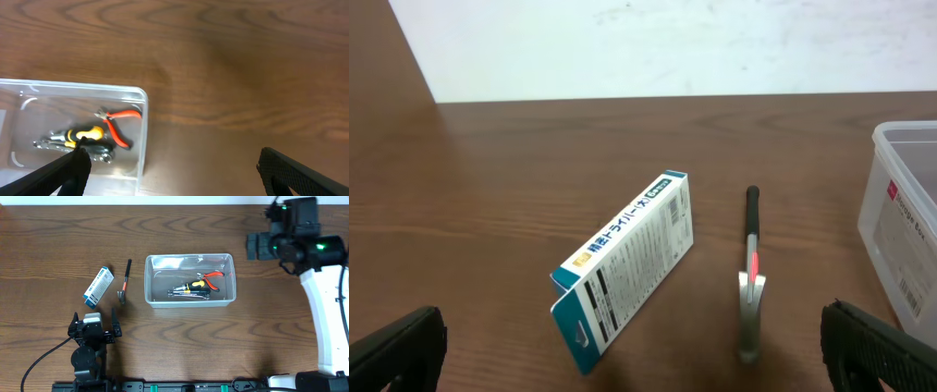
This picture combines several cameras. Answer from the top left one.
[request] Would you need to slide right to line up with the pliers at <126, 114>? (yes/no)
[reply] No
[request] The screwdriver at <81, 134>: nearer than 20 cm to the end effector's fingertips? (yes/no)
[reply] No
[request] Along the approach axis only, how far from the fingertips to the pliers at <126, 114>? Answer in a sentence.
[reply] In the gripper's forward direction, the gap from the tips to the pliers at <126, 114> measures 10.0 in.
